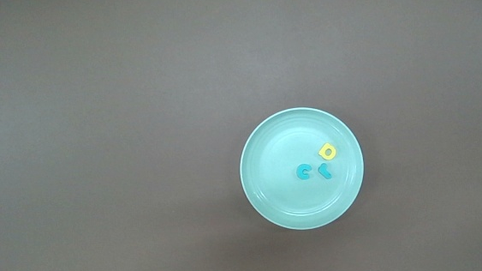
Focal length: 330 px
the pale mint-green plate at pixel (306, 196)_width - 0.19 m
measured depth of the pale mint-green plate at pixel (306, 196) - 0.56 m
